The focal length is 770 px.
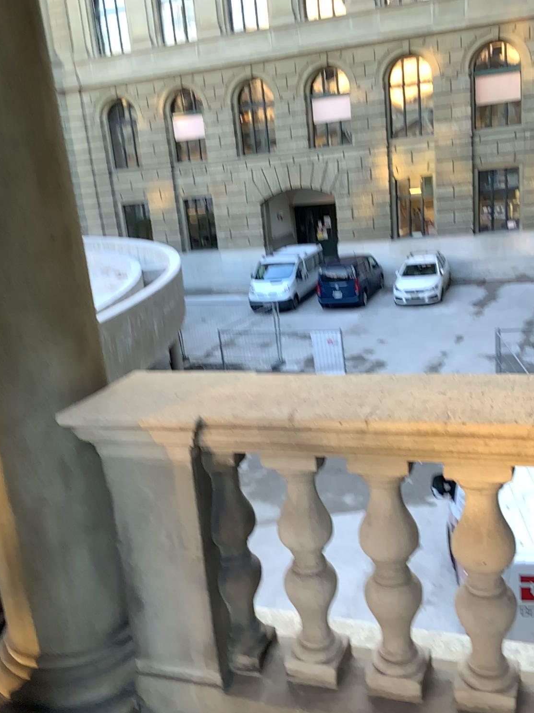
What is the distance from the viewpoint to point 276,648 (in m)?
2.12

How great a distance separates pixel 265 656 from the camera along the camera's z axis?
2.12 meters

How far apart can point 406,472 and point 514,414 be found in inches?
12.7

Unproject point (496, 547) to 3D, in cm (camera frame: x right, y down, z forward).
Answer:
(53, 44, 176)

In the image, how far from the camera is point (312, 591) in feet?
6.53

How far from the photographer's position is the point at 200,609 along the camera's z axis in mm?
2047

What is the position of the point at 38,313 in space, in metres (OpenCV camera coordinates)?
(-0.60, -0.11, 2.01)

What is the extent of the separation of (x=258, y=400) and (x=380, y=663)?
2.53 ft

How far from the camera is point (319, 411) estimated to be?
70.1 inches

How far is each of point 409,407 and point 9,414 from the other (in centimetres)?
106

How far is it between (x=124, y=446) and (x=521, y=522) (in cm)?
98

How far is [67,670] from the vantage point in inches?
86.6

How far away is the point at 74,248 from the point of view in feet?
6.86

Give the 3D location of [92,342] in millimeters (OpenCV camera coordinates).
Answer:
(-490, -39, 2157)

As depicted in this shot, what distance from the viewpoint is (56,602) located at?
2177mm

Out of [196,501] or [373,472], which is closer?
[373,472]

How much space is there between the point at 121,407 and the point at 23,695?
94 cm

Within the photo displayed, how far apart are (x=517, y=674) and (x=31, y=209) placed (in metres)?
1.69

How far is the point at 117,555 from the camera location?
2.17 metres
